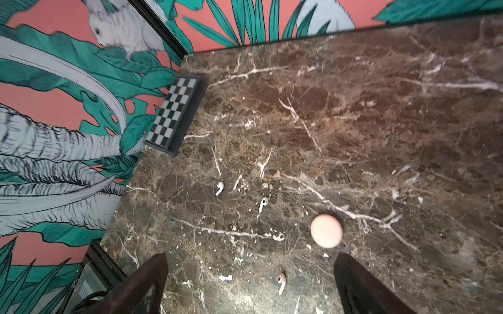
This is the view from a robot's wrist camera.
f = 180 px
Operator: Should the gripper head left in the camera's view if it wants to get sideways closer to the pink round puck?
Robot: no
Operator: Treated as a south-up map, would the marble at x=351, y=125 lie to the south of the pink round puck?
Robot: yes
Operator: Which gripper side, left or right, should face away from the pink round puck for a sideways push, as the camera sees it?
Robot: left
